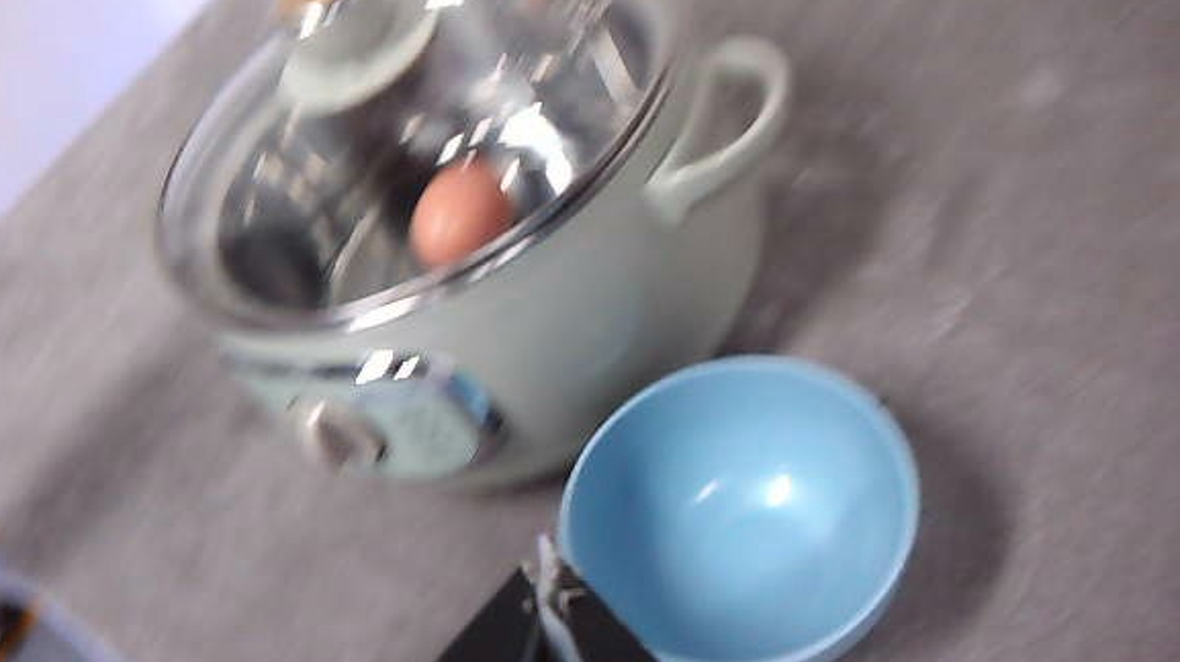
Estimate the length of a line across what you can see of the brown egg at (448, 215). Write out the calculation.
True size: about 4.5 cm
Edge pixels: (412, 236), (498, 188)
Apparent size = sqrt((498 - 412)^2 + (236 - 188)^2) = 98 px
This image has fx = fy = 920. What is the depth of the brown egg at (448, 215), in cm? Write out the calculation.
Depth = focal length * true size / apparent size = 920 * 4.5 / 98 = 42.2 cm
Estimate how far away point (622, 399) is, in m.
0.368
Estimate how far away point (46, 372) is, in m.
0.637
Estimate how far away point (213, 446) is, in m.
0.524
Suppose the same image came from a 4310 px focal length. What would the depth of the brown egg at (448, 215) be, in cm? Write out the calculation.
Depth = focal length * true size / apparent size = 4310 * 4.5 / 98 = 197.9 cm
